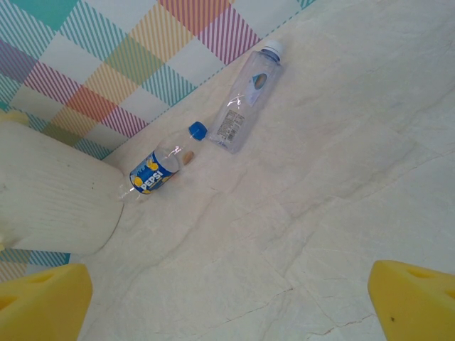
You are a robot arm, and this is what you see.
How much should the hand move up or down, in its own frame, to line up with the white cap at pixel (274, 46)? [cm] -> In the gripper frame, the vertical correction needed to align with the white cap at pixel (274, 46) is 5.6 cm up.
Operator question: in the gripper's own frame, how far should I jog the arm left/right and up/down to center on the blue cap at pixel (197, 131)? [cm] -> In the gripper frame, pointing the fingers straight at the blue cap at pixel (197, 131) calls for a shift of 4.8 cm left and 7.5 cm down.
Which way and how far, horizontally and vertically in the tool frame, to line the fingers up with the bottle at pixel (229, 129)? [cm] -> Aligning the claw with the bottle at pixel (229, 129) in the gripper's own frame takes 0.5 cm right and 5.4 cm down.
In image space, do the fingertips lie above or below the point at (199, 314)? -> The fingertips appear above the point at (199, 314) in the picture.
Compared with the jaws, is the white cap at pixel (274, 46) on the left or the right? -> From what I can see, right.
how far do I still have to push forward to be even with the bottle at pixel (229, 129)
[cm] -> Something like 32.8 cm.
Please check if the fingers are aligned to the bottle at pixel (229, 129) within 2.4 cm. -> no
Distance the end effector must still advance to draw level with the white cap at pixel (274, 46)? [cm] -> 39.3 cm more.
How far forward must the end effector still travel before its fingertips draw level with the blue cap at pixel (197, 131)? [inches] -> Close to 15.2 in.
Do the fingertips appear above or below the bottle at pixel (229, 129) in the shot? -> The fingertips appear below the bottle at pixel (229, 129) in the shot.
